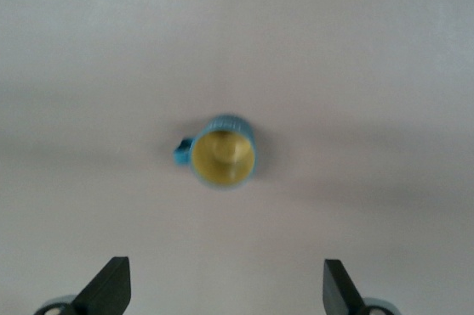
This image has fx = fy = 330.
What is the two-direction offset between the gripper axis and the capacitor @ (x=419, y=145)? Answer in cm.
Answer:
There isn't a capacitor in this view.
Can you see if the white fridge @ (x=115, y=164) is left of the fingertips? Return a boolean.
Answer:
I don't see a white fridge.
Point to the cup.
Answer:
(x=222, y=150)
